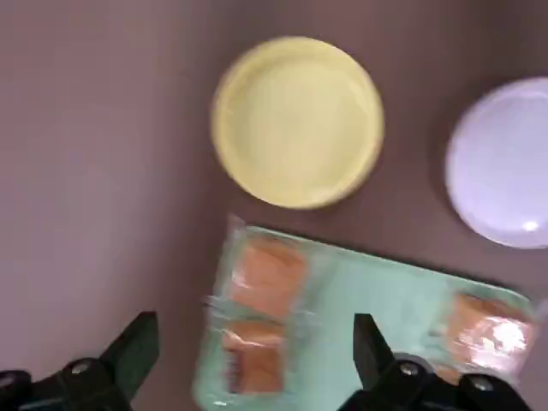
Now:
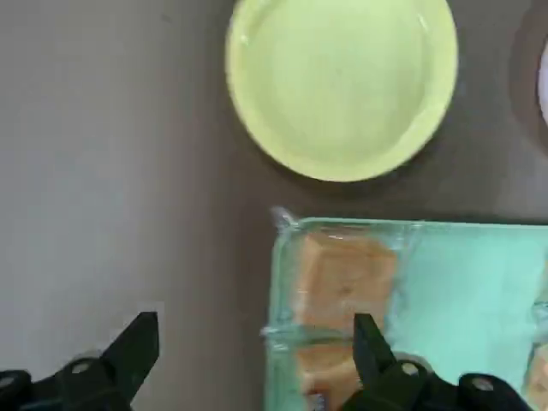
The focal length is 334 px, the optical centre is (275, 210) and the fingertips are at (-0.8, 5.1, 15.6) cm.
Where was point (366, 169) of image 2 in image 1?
[301, 201]
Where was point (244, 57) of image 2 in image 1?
[225, 117]
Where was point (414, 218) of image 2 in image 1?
[334, 244]
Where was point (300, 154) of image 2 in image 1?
[258, 182]
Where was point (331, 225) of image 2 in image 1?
[267, 235]
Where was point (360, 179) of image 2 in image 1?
[294, 207]
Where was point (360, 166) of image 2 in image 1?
[297, 198]
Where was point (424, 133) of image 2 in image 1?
[349, 182]
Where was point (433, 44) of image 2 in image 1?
[367, 120]
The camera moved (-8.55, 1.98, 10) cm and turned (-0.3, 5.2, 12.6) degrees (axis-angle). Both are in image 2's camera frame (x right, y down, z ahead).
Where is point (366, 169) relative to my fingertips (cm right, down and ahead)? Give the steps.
In image 1: (301, 201)
Lens distortion: small
Without the rotation = (301, 201) rotated by (0.3, -5.2, -12.6) degrees = (268, 197)
Parallax in x = 268 - 366 = -98 px
Pixels from centre = 268 - 275 = -7 px
Depth = (focal length · move right - pixels from centre · move ahead) / parallax = (334 · (-8.55) - (-7) · 10) / (-98) = (-2855.7 - (-70)) / (-98) = -2785.7 / (-98) = 28.4 cm
Right of the camera = (x - centre x) · depth / focal length = (366 - 275) · 28.4 / 334 = 7.7 cm
Down from the camera = (y - centre y) · depth / focal length = (169 - 210) · 28.4 / 334 = -3.5 cm
From the fingertips = (right, down, depth) - fingertips = (7.7, -3.5, 28.4) - (-0.8, 5.1, 15.6) = (8.5, -8.6, 12.8) cm
Is that point where the fingertips would close? no
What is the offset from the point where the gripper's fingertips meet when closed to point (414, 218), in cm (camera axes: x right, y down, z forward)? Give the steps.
In image 1: (334, 244)
Lens distortion: small
Without the rotation = (334, 244) rotated by (0.3, -5.2, -12.6) degrees = (309, 232)
Parallax in x = 309 - 414 = -105 px
Pixels from centre = 309 - 275 = 34 px
Depth = (focal length · move right - pixels from centre · move ahead) / parallax = (334 · (-8.55) - 34 · 10) / (-105) = (-2855.7 - 340) / (-105) = -3195.7 / (-105) = 30.4 cm
Right of the camera = (x - centre x) · depth / focal length = (414 - 275) · 30.4 / 334 = 12.7 cm
Down from the camera = (y - centre y) · depth / focal length = (218 - 210) · 30.4 / 334 = 0.7 cm
From the fingertips = (right, down, depth) - fingertips = (12.7, 0.7, 30.4) - (-0.8, 5.1, 15.6) = (13.5, -4.4, 14.8) cm
Is that point where the fingertips would close? no
